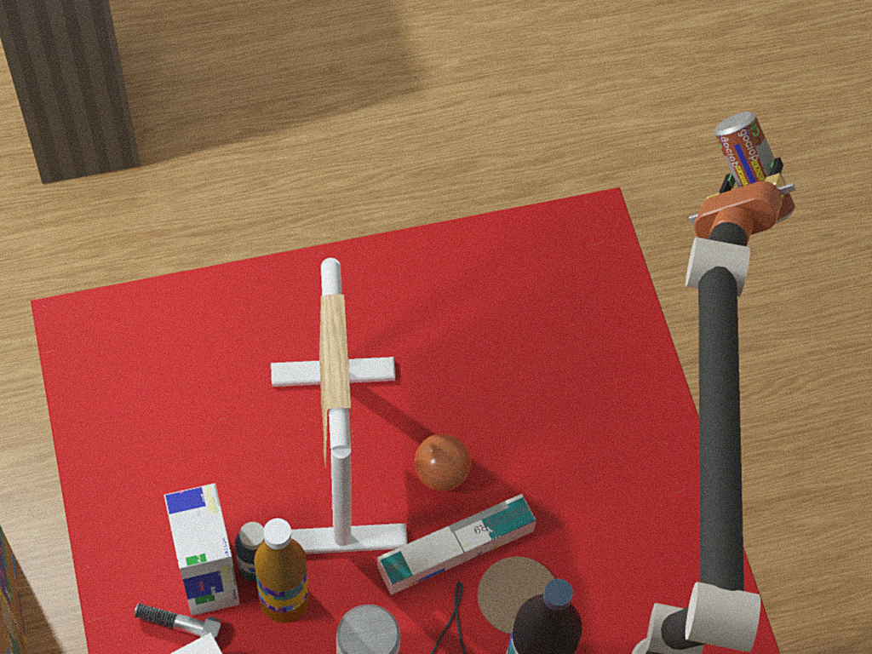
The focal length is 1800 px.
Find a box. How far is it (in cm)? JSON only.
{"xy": [203, 549], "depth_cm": 205.0}
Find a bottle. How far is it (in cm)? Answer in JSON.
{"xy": [547, 622], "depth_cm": 195.1}
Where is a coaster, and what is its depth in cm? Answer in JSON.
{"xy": [510, 589], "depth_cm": 221.6}
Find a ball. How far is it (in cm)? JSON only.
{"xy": [442, 461], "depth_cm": 222.2}
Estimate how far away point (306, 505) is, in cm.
226.1
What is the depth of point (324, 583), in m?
2.214
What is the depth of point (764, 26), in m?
3.727
